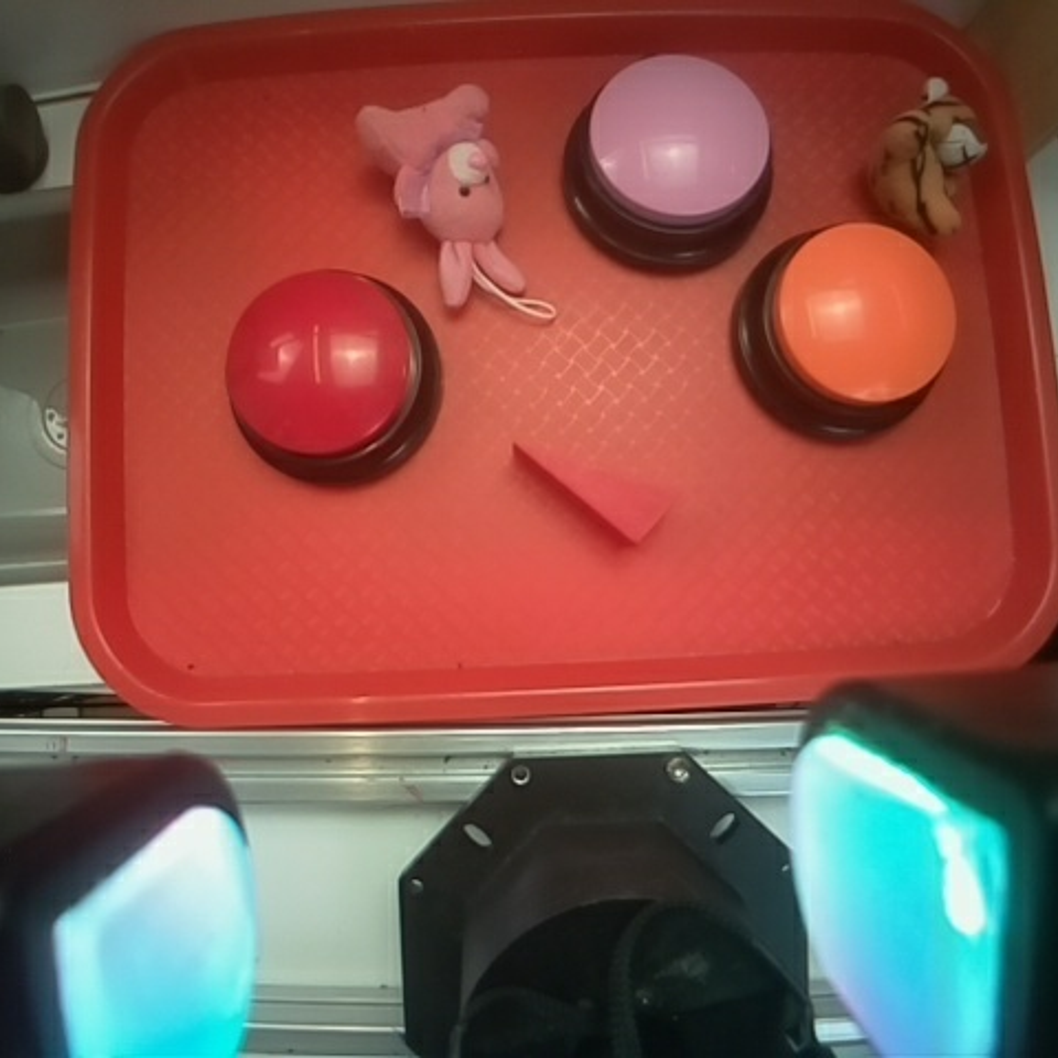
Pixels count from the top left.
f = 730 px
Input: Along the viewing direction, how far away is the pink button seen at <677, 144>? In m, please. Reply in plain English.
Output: In camera coordinates, the pink button seen at <677, 144> has a depth of 0.276 metres.
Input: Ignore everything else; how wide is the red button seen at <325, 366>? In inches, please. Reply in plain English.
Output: The physical width of the red button seen at <325, 366> comes out to 3.3 inches.
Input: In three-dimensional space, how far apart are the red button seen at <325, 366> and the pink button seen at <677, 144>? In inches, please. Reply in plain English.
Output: The red button seen at <325, 366> and the pink button seen at <677, 144> sit about 6.3 inches from each other.
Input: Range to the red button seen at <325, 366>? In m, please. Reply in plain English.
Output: Looking through the camera, the red button seen at <325, 366> is about 0.271 metres away.
